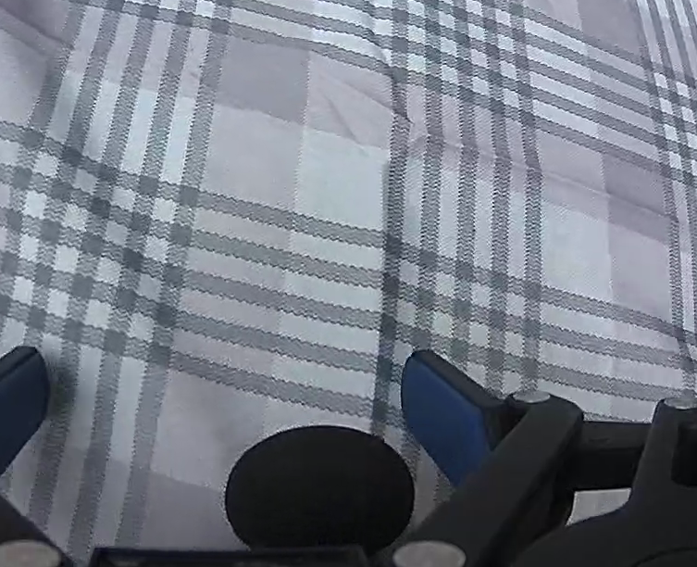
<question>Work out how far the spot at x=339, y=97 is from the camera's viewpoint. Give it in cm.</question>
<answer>18.1</answer>
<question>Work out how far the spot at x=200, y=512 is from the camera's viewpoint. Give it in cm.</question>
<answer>14.4</answer>
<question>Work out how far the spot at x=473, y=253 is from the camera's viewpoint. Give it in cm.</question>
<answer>18.0</answer>
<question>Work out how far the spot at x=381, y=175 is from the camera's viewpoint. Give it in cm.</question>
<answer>17.7</answer>
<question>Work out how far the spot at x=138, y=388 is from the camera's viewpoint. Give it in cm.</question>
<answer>14.8</answer>
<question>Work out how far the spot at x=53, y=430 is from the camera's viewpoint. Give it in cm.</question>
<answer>14.1</answer>
